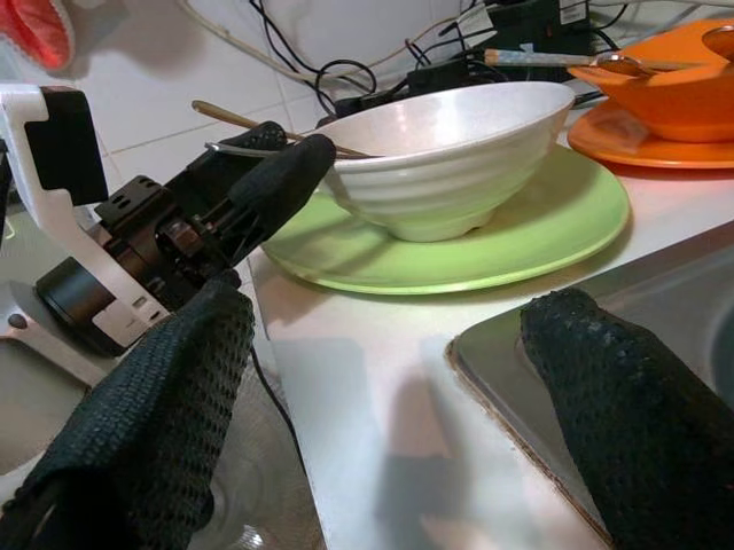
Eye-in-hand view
Operator: If I drew a straight line from the plate at (551, 229) to the point at (426, 308), how long would it be in cm?
Robot: 8 centimeters
Operator: For this image, determine the depth of the point at (617, 445). Measure in cm.
Robot: 7 centimeters
Operator: Between the point at (123, 53) and the plate at (551, 229), which is nearer the lens?
Robot: the plate at (551, 229)
Operator: Compare the depth of the point at (663, 322) and the point at (288, 205). Which is farther?
Robot: the point at (288, 205)
